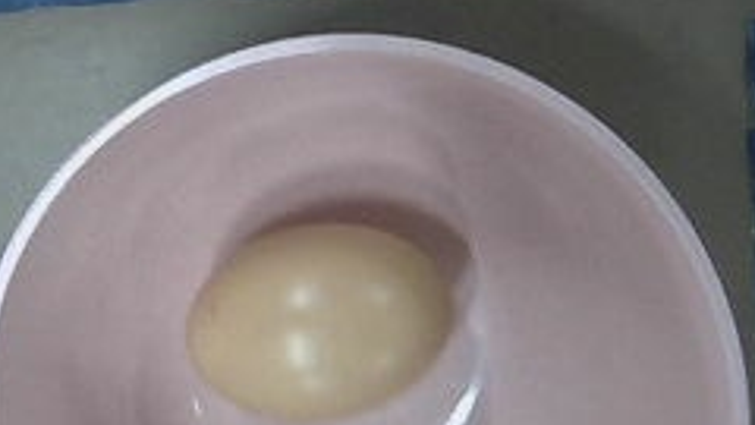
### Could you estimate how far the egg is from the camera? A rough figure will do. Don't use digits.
Twelve inches.

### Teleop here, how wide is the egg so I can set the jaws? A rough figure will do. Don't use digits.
Two inches.

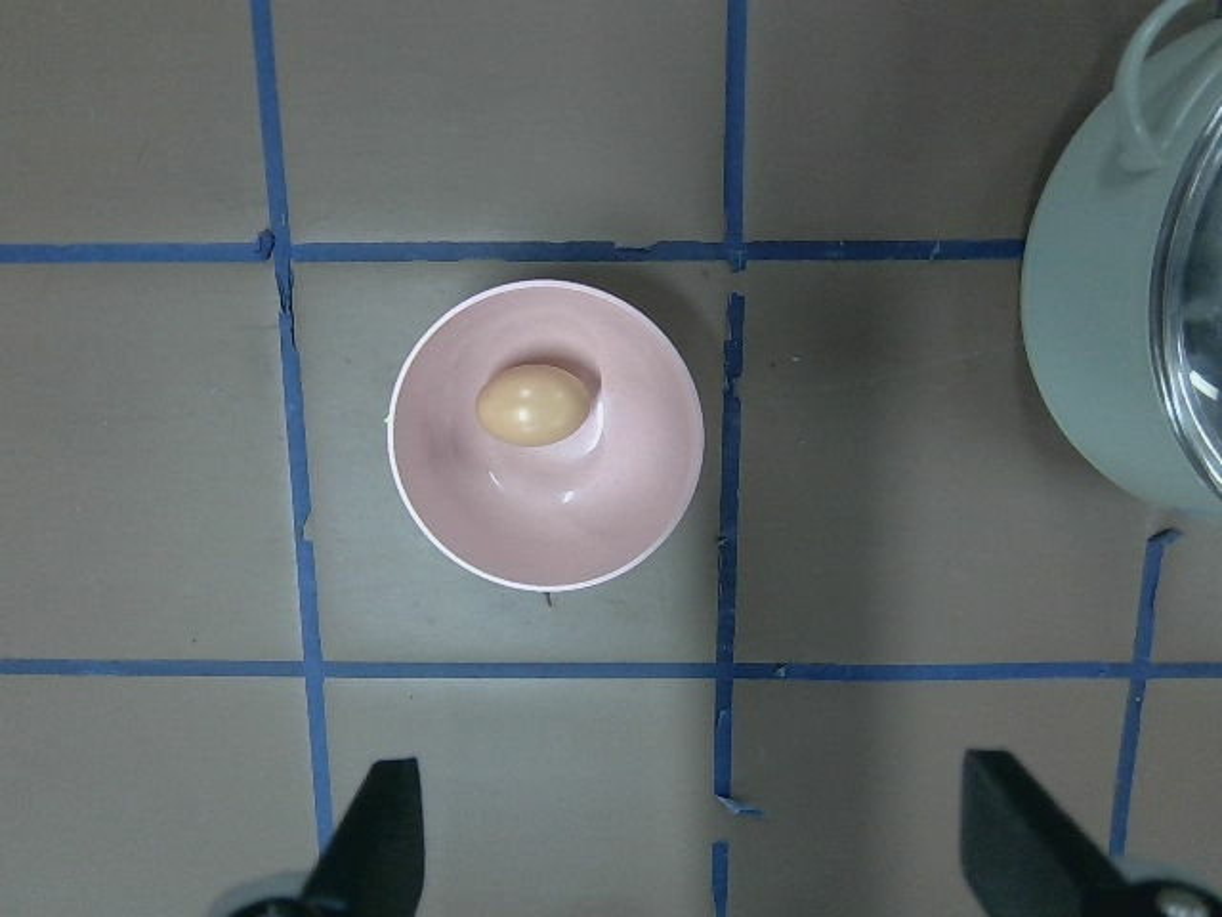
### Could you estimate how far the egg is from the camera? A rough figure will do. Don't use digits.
Seventeen inches.

